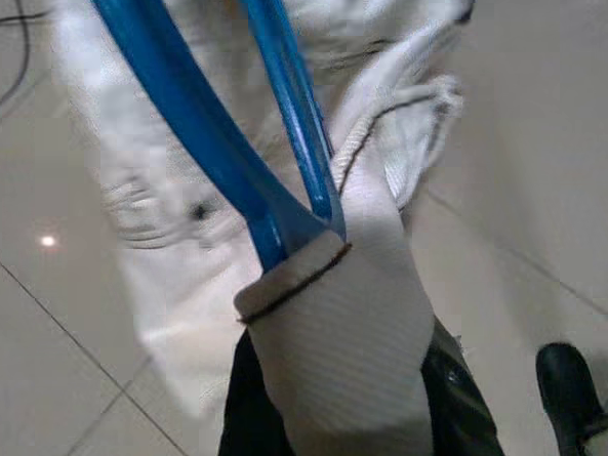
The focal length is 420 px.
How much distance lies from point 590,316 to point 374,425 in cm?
71.0

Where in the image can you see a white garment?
(174,222)

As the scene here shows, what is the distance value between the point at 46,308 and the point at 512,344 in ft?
2.642

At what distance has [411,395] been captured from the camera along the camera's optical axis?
6.0cm

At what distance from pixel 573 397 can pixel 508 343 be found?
103 millimetres

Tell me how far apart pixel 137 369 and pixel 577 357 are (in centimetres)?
69.1

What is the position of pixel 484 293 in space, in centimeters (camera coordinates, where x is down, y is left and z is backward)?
(10.2, -28.0, -65.2)

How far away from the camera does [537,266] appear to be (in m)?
0.652

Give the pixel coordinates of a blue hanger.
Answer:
(215,139)

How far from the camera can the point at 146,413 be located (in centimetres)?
69.4

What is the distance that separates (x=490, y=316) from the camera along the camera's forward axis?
2.107 feet

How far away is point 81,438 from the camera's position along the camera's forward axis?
70.3cm

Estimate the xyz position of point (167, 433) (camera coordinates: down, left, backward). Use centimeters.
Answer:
(33.9, 22.5, -68.0)

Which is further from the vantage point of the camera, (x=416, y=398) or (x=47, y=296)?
(x=47, y=296)

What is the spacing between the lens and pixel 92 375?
72.4 centimetres

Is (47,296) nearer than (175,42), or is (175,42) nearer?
(175,42)

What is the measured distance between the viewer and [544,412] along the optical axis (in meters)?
0.602

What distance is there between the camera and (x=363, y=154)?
11.4 centimetres
